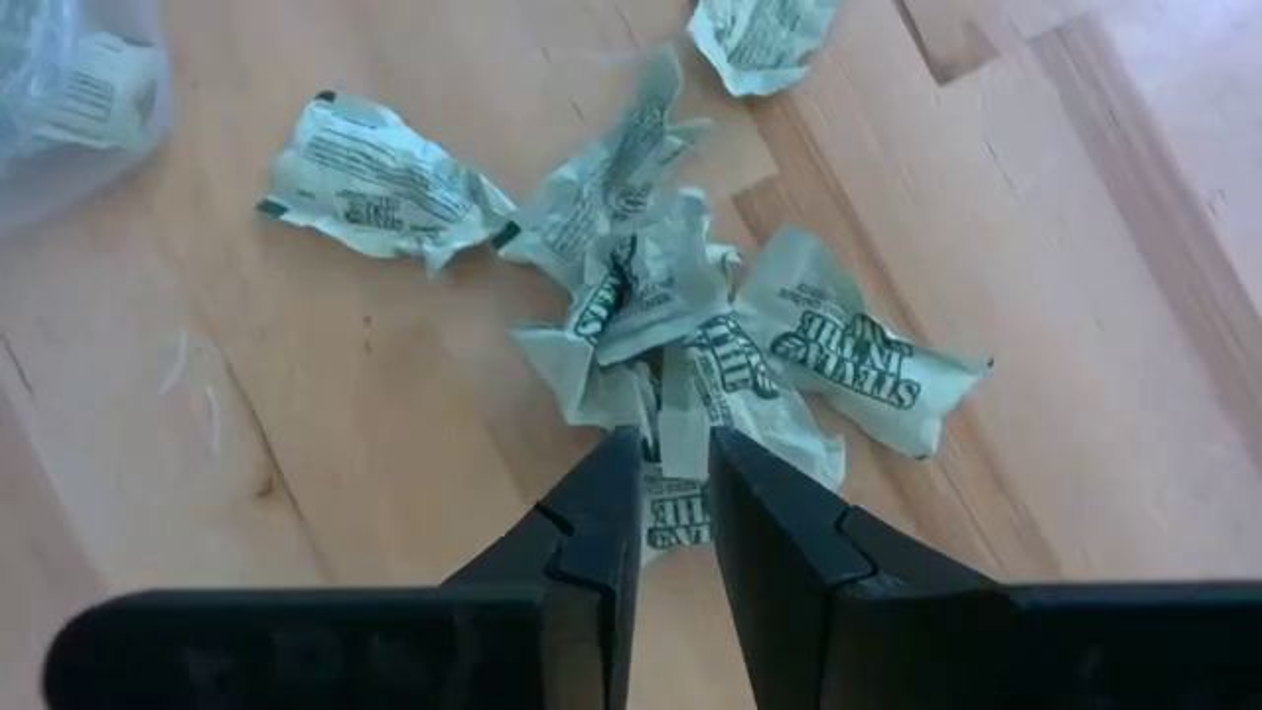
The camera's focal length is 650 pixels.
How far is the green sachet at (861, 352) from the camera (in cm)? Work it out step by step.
Physical size ~ 5.2 cm
Opposite edges: (752, 273), (945, 413)
Size in the image = sqrt((945 - 752)**2 + (413 - 273)**2) = 238 px
Depth = focal length * physical size / size in the image = 650 * 5.2 / 238 = 14.2 cm
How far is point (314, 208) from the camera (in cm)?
13.9
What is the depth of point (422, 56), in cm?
14.7
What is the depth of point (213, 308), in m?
0.143
